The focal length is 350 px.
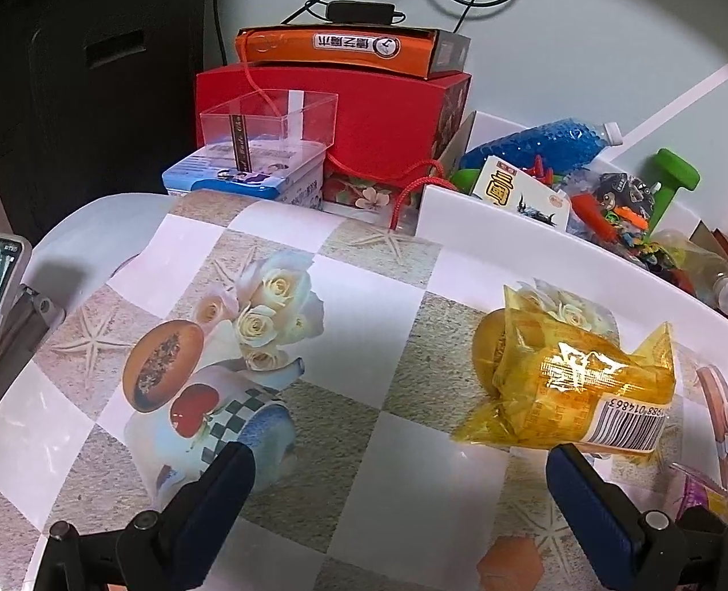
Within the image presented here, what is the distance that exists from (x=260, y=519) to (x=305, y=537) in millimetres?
19

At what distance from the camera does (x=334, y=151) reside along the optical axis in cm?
34.8

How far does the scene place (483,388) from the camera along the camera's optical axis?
151 millimetres

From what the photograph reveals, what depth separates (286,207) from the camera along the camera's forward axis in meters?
0.219

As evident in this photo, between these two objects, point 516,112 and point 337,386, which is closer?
point 337,386

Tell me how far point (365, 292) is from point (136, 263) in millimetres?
150

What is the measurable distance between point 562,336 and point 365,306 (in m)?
0.094

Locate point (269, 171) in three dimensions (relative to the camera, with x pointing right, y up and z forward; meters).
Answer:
(-0.085, 0.112, 0.293)

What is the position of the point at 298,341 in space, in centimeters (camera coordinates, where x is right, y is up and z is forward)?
(-3.1, -2.1, 16.4)

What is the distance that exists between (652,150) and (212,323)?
0.573 metres

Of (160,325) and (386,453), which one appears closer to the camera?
(386,453)

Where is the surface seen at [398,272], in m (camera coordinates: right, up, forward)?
(0.018, 0.012, 0.185)

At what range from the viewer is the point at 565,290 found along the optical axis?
21.7cm

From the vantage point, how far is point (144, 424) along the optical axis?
0.427 feet

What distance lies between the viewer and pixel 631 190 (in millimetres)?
343

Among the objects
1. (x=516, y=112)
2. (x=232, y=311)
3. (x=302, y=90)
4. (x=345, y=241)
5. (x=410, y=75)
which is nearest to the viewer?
(x=232, y=311)

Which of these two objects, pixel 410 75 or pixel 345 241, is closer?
pixel 345 241

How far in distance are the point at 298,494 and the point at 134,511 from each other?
0.074 meters

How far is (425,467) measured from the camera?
0.423 ft

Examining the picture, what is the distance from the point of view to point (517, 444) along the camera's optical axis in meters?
0.119

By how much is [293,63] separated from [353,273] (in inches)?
11.66

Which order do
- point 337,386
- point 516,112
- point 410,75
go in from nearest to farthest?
point 337,386 < point 410,75 < point 516,112

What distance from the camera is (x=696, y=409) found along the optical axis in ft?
0.464
